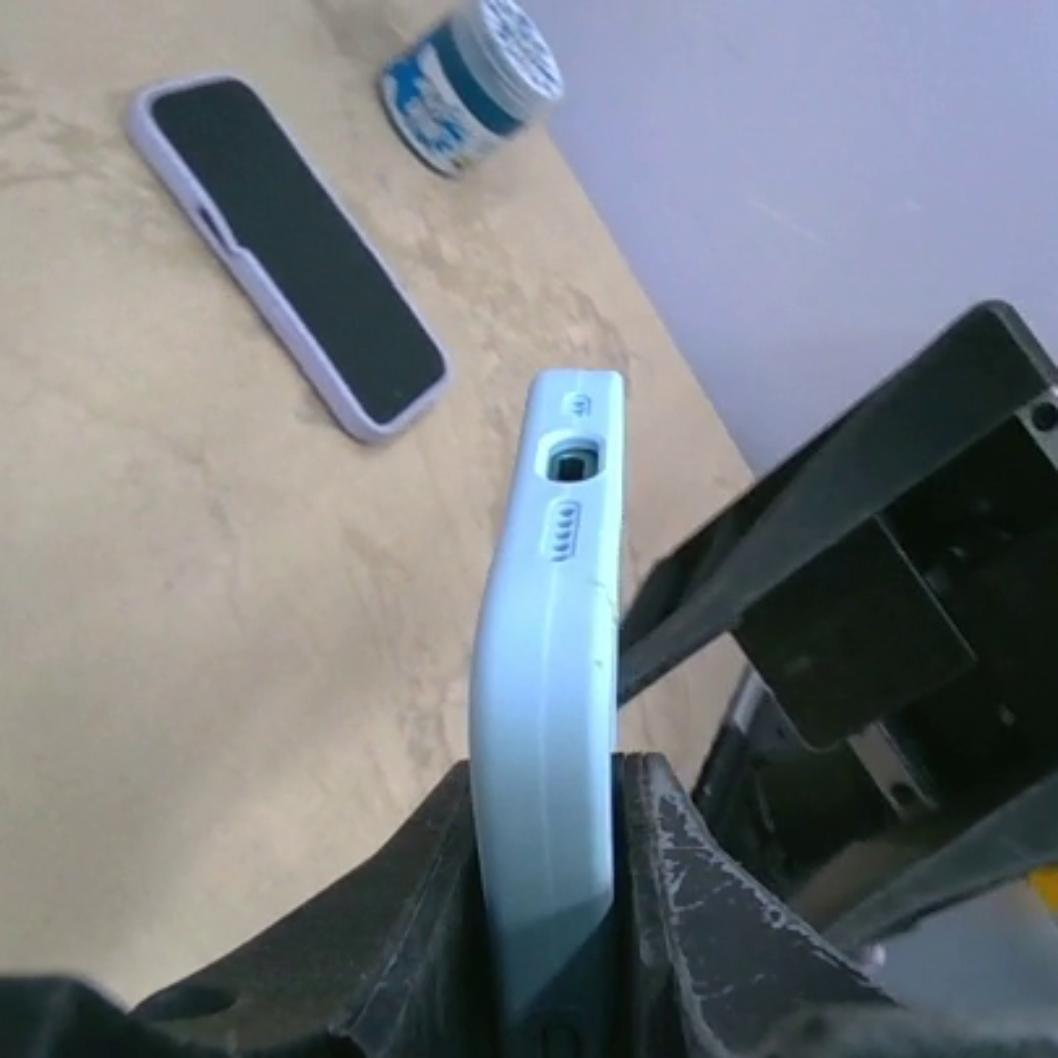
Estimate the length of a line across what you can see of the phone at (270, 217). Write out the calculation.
True span ≈ 15.3 cm
Edges: (170, 81), (417, 418)
Apparent span = sqrt((417 - 170)^2 + (418 - 81)^2) = 418 px
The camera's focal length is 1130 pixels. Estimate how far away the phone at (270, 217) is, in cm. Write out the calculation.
Distance = focal length * true span / apparent span = 1130 * 15.3 / 418 = 41.4 cm
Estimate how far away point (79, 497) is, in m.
0.331
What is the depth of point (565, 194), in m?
0.702
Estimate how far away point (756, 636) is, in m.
0.243
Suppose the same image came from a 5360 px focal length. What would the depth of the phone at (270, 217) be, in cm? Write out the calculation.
Distance = focal length * true span / apparent span = 5360 * 15.3 / 418 = 196.2 cm
